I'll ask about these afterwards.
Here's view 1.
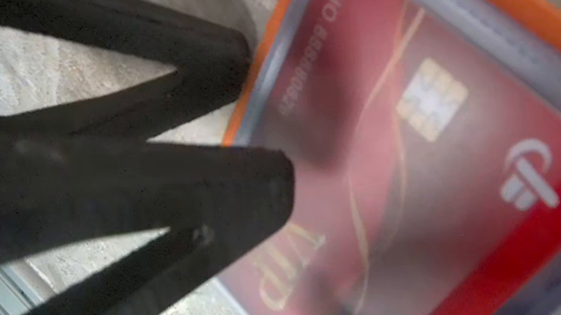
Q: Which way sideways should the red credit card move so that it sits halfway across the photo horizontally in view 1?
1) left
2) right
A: 1
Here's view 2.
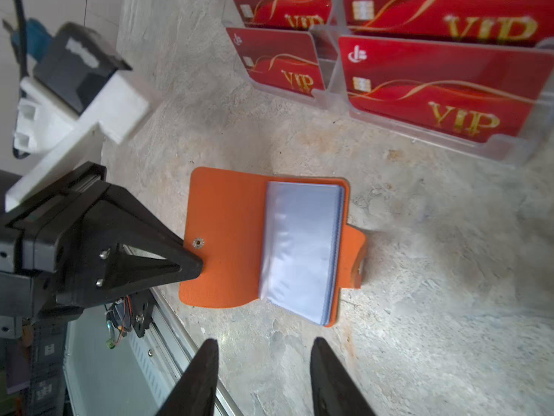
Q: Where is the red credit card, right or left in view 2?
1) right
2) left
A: 1
